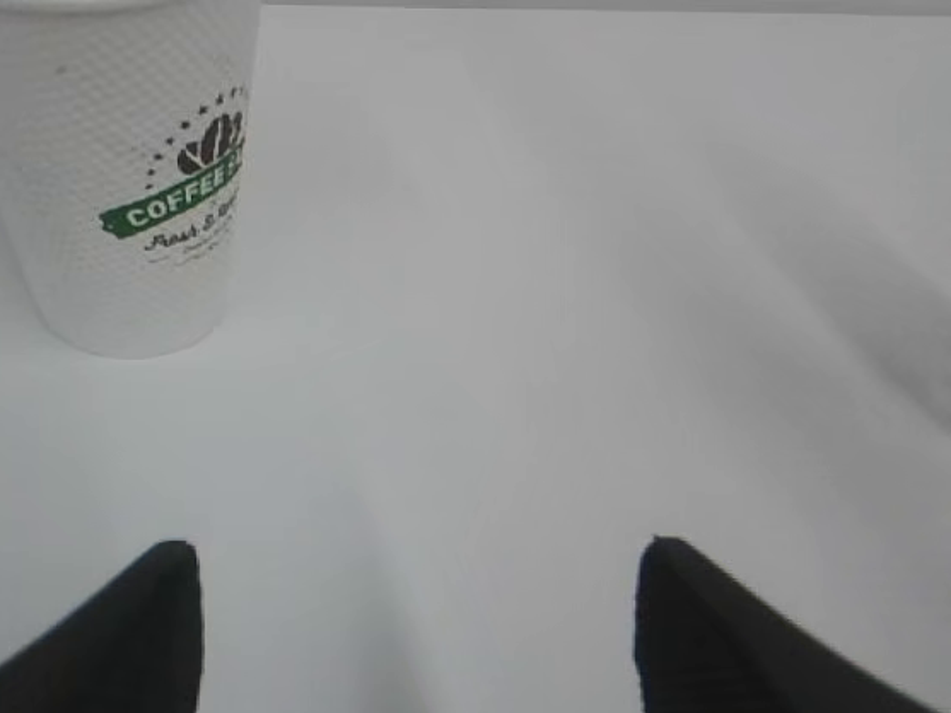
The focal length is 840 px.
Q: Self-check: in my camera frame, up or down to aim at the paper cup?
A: Nudge it up.
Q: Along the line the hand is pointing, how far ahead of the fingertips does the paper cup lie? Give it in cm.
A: 9.0 cm or so.
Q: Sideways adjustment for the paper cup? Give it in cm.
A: Should be 6.7 cm to the left.
